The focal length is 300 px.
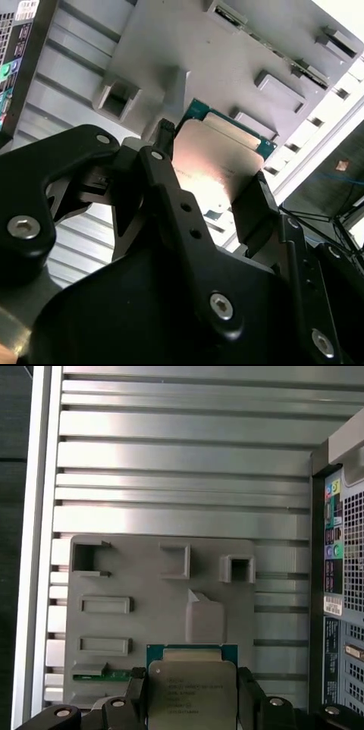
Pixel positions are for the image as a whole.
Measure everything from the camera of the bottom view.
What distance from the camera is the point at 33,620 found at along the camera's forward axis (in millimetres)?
355

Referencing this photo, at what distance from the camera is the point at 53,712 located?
96mm

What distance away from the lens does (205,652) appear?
0.481ft

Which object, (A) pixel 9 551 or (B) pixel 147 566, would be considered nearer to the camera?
(B) pixel 147 566

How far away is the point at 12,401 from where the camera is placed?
48.95 inches

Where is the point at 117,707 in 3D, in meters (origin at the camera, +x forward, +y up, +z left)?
(0.101, -0.055, 0.022)

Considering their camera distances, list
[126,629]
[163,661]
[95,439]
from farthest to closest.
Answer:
[95,439] > [126,629] > [163,661]

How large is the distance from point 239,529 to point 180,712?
0.255 m

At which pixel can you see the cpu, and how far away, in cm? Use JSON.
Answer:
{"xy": [191, 691], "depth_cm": 13.7}

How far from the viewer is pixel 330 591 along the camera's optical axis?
32.5cm

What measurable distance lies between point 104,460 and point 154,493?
0.073 m

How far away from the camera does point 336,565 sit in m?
0.317

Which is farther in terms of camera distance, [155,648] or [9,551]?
[9,551]

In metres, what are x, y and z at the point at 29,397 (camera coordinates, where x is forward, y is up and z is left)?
(1.242, 0.627, 0.633)

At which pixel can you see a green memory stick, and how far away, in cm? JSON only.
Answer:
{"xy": [102, 675], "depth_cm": 32.2}

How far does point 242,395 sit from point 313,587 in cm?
24.9

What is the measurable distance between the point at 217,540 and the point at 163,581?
8.0 centimetres

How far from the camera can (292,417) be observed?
0.373 meters

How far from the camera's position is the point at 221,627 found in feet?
0.689
